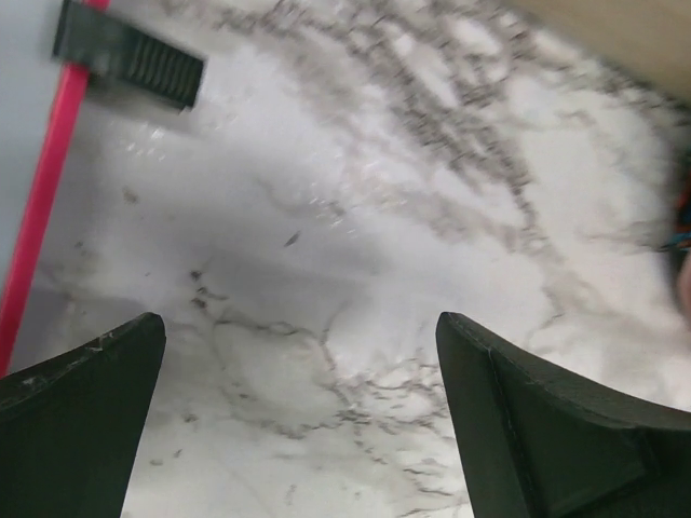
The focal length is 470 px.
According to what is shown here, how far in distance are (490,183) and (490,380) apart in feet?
0.34

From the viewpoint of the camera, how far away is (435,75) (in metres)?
0.17

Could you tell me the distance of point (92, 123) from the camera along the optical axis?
0.460 feet

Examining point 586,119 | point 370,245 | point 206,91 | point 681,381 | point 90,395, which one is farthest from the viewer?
point 681,381

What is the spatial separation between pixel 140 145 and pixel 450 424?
0.17 m

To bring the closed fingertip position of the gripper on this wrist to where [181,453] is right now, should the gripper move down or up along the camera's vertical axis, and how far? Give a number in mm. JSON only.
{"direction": "down", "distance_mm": 51}

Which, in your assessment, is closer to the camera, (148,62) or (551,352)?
(148,62)

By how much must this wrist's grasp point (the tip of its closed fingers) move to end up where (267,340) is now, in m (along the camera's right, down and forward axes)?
(-0.015, 0.009, 0.023)

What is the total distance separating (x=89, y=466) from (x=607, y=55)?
0.733 feet

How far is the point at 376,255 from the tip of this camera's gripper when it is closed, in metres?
0.04

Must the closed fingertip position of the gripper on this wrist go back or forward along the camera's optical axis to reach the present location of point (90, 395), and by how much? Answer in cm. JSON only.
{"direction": "back", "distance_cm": 5.1}

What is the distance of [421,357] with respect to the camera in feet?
0.64

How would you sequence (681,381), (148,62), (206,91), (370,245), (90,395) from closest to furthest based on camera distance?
(90,395), (148,62), (206,91), (370,245), (681,381)

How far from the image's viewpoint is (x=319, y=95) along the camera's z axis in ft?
0.53

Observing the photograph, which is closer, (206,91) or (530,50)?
(206,91)

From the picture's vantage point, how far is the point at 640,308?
0.23m

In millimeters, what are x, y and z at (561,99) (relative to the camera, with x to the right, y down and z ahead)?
(87, -64, 193)

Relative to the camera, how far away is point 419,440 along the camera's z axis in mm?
201

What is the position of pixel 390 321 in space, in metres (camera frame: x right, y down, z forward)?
(0.017, 0.025, 0.186)

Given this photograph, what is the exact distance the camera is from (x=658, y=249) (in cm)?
22.5

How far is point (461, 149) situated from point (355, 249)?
2.23 inches

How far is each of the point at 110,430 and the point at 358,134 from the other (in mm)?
121

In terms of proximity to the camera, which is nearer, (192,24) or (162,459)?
(192,24)

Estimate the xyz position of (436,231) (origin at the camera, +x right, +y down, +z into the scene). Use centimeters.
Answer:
(3.5, -1.1, 18.5)

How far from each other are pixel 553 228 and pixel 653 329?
8.5 centimetres

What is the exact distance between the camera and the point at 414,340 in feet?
0.63

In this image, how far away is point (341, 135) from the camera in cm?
16.6
